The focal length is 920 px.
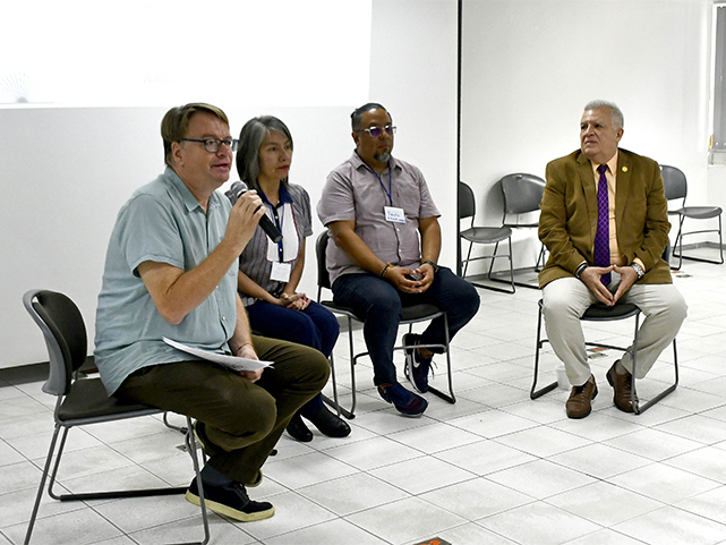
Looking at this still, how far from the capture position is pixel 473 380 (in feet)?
14.8

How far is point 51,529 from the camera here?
282 cm

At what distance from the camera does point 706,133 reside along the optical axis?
8726 millimetres

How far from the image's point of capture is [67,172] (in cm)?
457

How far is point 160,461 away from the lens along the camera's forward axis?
11.2ft

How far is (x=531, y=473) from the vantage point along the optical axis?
3.27 metres

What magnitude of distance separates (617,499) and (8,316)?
3006mm

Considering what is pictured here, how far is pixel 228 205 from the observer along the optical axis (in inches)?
115

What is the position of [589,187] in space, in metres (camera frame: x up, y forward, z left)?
(0.37, 4.01, -0.98)

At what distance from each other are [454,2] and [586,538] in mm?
3968

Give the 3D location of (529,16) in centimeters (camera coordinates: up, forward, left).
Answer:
(200, 721, -130)

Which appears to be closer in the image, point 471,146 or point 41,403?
point 41,403

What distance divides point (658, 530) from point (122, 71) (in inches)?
132

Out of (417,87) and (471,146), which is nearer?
(417,87)

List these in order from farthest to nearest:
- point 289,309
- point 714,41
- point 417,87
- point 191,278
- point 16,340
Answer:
point 714,41 > point 417,87 > point 16,340 > point 289,309 > point 191,278

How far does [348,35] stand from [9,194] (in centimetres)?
212

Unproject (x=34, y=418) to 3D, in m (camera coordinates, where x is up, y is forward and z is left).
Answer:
(-0.64, 4.00, 1.43)

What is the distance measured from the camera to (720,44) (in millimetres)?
8547

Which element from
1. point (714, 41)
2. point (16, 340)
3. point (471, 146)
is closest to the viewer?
point (16, 340)

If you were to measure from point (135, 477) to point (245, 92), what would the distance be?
2.48 metres

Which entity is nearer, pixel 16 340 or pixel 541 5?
pixel 16 340

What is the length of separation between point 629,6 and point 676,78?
94cm

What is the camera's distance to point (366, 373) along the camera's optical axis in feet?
15.4
